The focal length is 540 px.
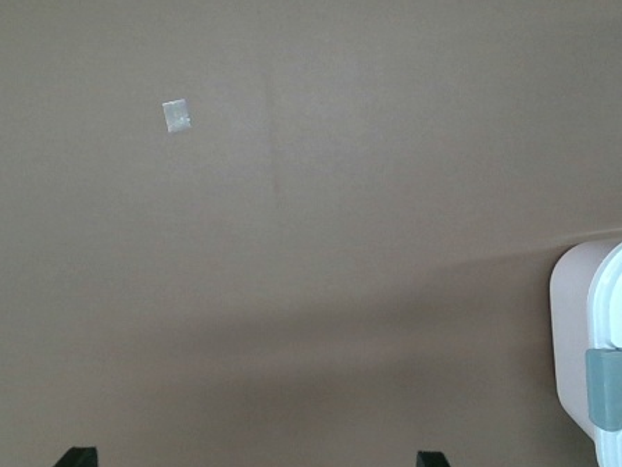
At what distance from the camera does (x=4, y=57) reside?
1.752ft

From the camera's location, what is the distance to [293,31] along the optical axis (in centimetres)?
53.8

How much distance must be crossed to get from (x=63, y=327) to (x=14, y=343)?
0.06 metres

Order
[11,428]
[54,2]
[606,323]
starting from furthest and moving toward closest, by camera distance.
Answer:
[11,428] → [54,2] → [606,323]

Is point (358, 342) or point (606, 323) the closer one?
point (606, 323)

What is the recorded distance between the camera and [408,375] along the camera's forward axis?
22.39 inches

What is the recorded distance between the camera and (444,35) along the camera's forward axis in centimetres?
54.1

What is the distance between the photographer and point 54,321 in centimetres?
55.7

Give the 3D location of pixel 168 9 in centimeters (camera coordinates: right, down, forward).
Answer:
(-14.0, -22.0, 53.4)

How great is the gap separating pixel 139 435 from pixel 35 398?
0.393 ft

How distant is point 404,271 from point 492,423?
0.19 metres

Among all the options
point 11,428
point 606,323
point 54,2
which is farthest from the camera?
point 11,428

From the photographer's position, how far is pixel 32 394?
56.3 cm

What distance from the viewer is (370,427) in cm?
57.2

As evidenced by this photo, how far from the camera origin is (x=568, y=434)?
57.7 cm

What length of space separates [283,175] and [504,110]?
23.0 cm

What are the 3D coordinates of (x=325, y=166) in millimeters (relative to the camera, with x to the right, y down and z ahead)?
(14, -67, 549)

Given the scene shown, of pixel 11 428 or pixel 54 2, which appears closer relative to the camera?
pixel 54 2

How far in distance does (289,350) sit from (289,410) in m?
0.07

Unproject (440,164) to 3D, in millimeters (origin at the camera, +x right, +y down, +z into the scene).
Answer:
(131, -69, 551)

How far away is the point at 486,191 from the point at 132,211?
1.188 feet

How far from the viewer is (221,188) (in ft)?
1.80
